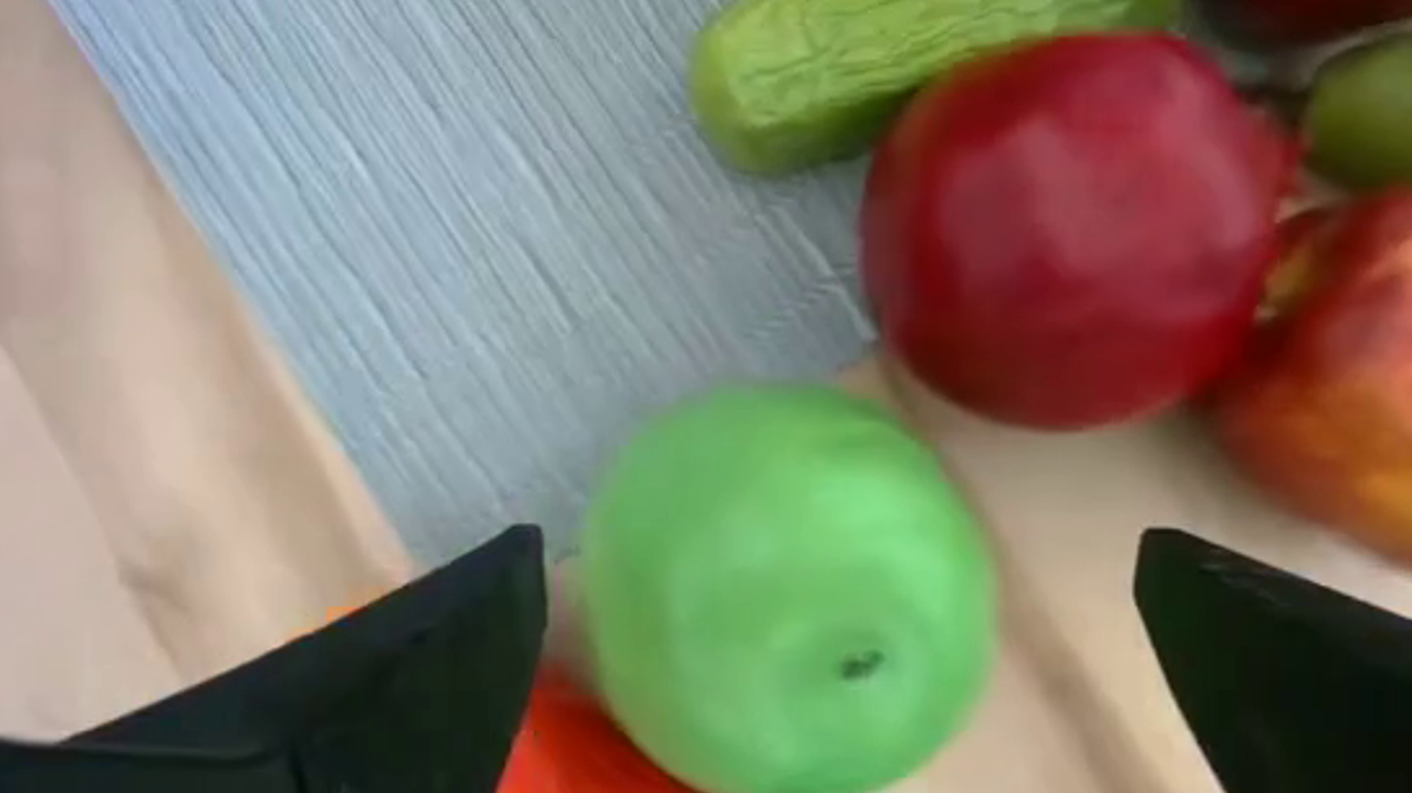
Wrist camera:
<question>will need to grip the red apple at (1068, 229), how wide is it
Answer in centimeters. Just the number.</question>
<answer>7.6</answer>
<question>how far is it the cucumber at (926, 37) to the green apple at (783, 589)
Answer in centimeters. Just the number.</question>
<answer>12.0</answer>
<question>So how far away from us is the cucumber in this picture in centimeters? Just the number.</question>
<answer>17.8</answer>
